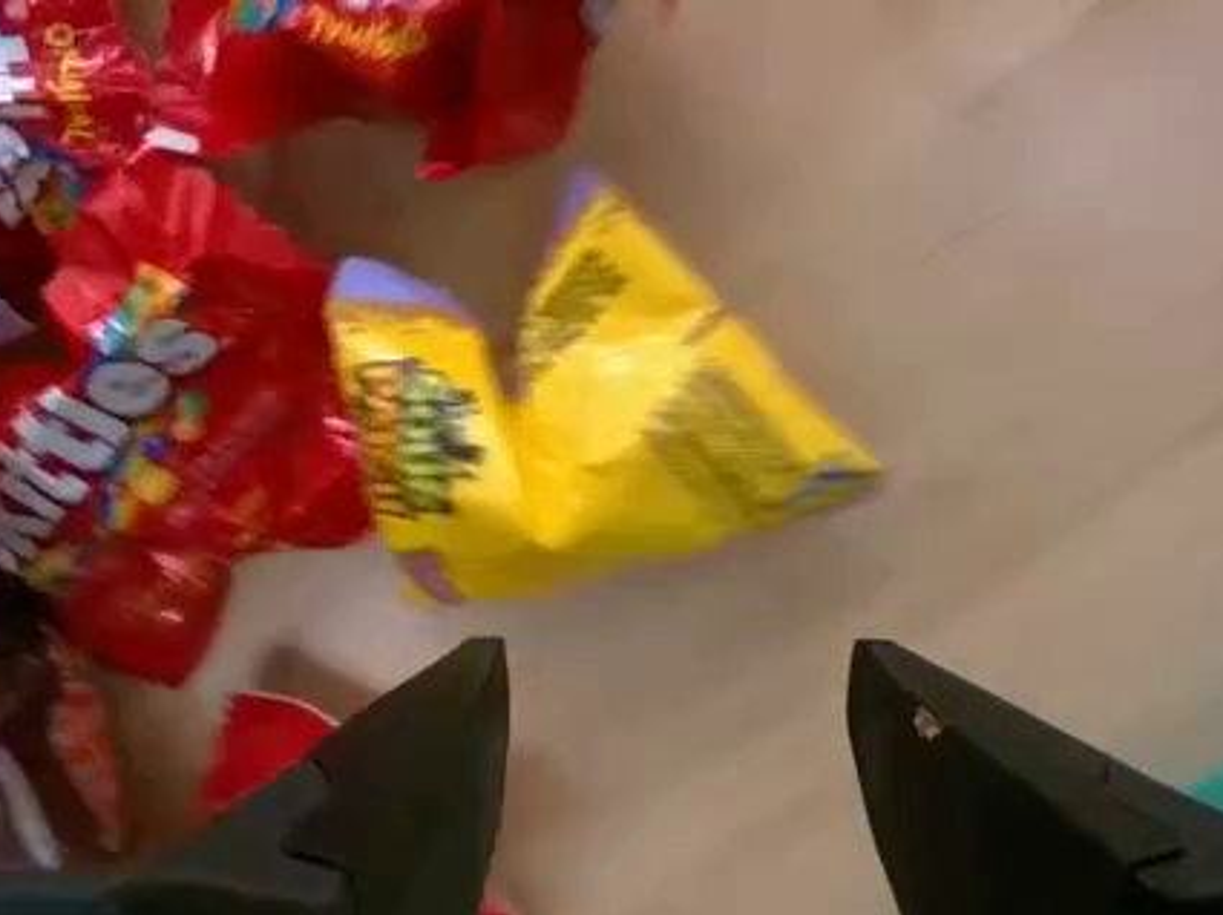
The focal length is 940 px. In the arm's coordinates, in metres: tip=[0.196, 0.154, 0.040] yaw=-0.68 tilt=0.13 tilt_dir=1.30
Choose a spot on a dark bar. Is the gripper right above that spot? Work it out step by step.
Dark bar: at (41, 755)
Going straight down, the gripper lands at: (681, 567)
Offset right in the picture ≈ -0.106 m
Offset up in the picture ≈ -0.028 m
Picture right, in the arm's axes = (cos(yaw), sin(yaw)) = (cos(-0.68), sin(-0.68)) = (0.778, -0.629)
Picture up, in the arm's axes = (-sin(yaw), cos(yaw)) = (0.629, 0.778)
Move = offset right × picture right + offset up × picture up = -0.106 × (0.778, -0.629) + (-0.028) × (0.629, 0.778) = (-0.100, 0.045) m
New position = tip + move = (0.196, 0.154) + (-0.100, 0.045) = (0.096, 0.199) m
Distance to move = √((-0.100)² + 0.045²) = 0.110 m
Lined up (within 0.02 m)? 0.110 ≥ 0.02, so no
